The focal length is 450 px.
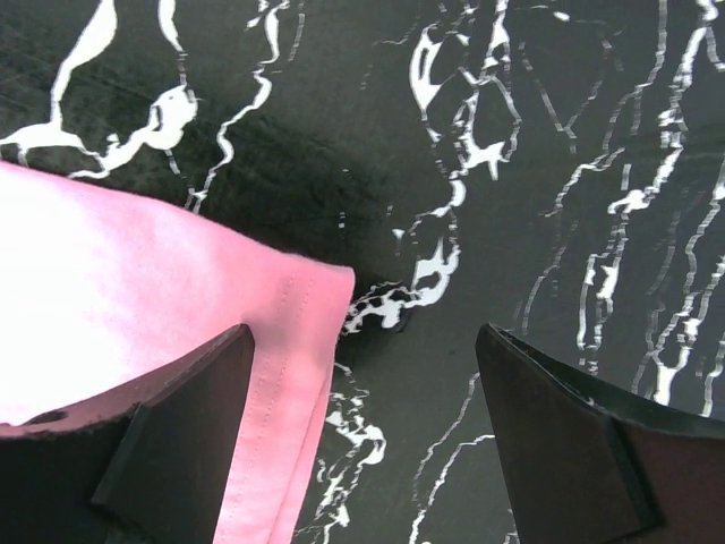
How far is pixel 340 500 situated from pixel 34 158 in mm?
158

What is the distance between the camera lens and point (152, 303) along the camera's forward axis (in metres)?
0.14

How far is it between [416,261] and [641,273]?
0.12 meters

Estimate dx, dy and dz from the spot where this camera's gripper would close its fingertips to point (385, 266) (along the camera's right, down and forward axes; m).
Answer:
(0.009, -0.023, 0.018)

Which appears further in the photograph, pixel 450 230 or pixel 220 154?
pixel 450 230

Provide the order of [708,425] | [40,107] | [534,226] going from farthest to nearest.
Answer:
[534,226]
[40,107]
[708,425]

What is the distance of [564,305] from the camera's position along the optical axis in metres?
0.20

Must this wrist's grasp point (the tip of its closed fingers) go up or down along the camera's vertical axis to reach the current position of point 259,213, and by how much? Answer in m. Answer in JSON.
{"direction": "up", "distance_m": 0.041}

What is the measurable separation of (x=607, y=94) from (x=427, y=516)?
0.650 ft

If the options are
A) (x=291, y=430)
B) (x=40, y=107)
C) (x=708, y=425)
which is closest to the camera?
(x=708, y=425)

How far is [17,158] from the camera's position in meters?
0.12

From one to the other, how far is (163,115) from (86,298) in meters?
0.06

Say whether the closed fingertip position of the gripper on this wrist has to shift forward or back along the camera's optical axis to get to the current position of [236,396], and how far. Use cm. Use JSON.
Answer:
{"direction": "back", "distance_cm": 1.8}

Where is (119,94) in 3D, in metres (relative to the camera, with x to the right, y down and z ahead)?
(-0.073, -0.054, 0.130)

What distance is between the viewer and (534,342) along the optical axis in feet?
0.64

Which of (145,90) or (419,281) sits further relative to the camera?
(419,281)

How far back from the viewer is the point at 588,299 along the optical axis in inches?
7.98

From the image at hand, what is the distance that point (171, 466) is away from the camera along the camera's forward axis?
0.09 meters

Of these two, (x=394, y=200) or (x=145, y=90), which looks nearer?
(x=145, y=90)

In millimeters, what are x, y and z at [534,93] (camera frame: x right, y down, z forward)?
(67, -73, 176)

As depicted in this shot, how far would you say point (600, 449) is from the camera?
6.9 cm

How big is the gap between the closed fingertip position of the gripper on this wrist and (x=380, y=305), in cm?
2.2

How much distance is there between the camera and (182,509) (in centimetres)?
9.4

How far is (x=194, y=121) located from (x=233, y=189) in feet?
0.08

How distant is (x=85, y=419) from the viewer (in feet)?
0.23

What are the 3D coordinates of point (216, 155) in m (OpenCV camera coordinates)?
(-0.048, -0.039, 0.142)
